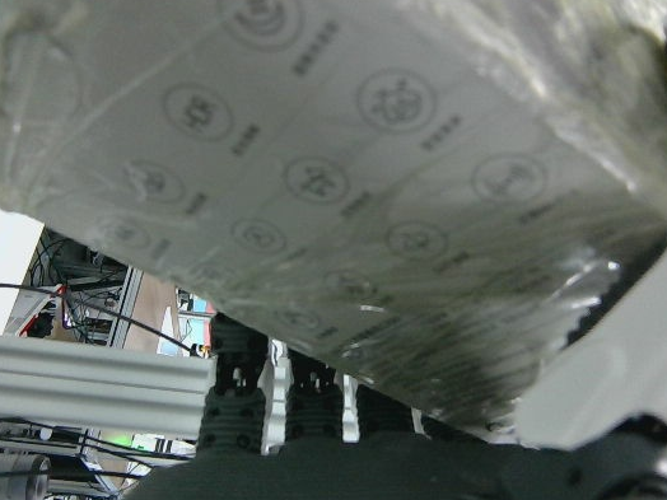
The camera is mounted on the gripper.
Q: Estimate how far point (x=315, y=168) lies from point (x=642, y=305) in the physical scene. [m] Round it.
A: 0.04 metres
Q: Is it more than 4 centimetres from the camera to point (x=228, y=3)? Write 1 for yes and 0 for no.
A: 1
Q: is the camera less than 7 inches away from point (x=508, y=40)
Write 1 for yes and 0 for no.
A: 1
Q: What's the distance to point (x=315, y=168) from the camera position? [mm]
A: 78 millimetres
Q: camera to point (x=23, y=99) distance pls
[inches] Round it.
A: 3 inches
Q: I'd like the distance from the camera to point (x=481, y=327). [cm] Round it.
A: 10 centimetres
